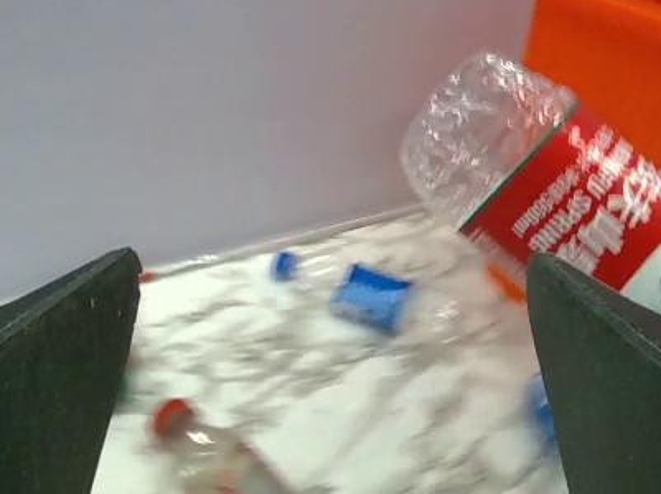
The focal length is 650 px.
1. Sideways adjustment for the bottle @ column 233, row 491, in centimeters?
Left 8.6 cm.
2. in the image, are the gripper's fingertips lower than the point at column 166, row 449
No.
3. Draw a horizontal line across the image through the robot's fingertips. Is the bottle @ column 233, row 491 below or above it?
Below.
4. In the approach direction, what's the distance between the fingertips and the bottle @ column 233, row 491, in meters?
About 0.047 m.
